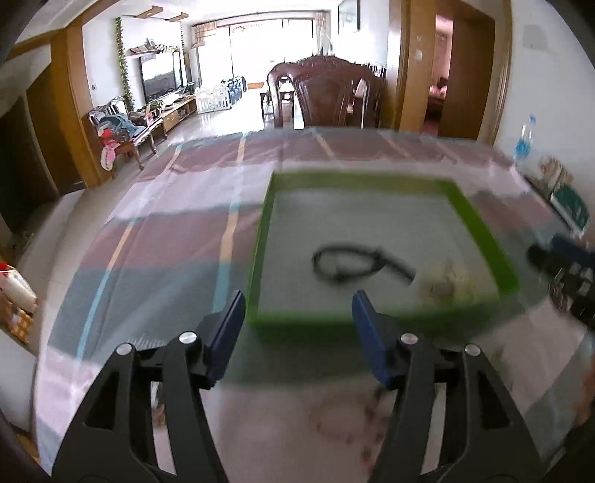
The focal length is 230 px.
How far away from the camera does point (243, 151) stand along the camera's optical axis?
0.51 m

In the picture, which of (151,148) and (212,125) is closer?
(151,148)

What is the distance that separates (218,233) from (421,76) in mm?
2254

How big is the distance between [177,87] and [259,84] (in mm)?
1892

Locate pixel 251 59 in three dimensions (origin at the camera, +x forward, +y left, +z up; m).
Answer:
(3.971, 1.047, 3.997)

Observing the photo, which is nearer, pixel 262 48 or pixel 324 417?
pixel 324 417

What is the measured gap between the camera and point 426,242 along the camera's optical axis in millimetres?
284

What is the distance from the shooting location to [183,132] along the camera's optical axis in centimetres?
308.6

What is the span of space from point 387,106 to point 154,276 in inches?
97.43

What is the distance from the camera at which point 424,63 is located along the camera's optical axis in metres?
1.39

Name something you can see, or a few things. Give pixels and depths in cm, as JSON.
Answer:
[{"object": "black watch", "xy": [349, 262], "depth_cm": 26.7}, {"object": "green box", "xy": [479, 222], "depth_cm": 22.3}, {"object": "cream watch", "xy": [446, 284], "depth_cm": 18.5}]

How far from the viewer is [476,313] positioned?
0.492 feet

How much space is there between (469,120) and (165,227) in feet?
10.71

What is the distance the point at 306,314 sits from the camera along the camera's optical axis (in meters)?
0.22

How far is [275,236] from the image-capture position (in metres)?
0.30

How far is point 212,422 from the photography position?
0.14 meters

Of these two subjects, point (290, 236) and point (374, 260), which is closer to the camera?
point (374, 260)

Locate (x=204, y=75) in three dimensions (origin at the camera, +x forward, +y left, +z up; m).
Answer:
(4.000, 2.152, 3.679)
